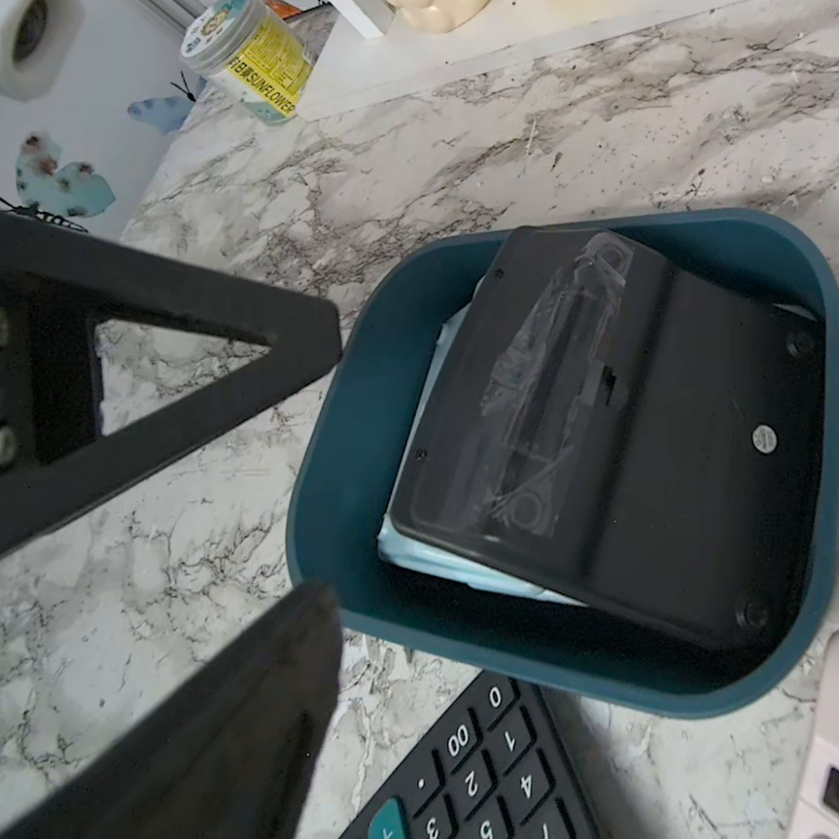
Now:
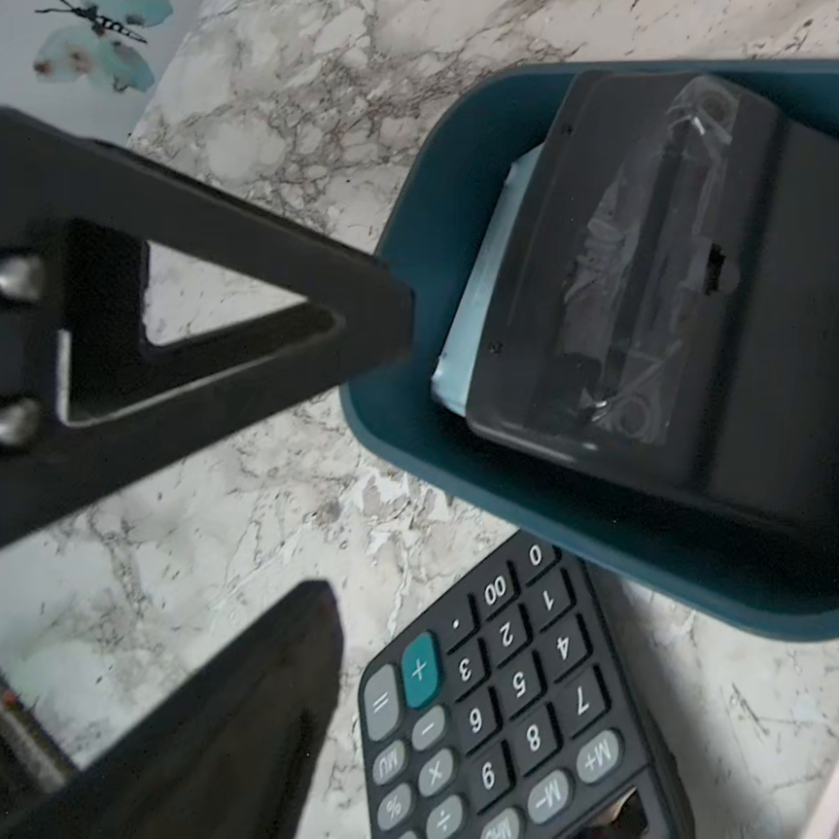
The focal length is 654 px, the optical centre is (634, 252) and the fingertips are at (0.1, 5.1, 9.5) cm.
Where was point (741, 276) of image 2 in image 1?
[630, 396]
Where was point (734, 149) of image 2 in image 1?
[627, 289]
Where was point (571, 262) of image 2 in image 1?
[489, 382]
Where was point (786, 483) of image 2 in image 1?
[692, 594]
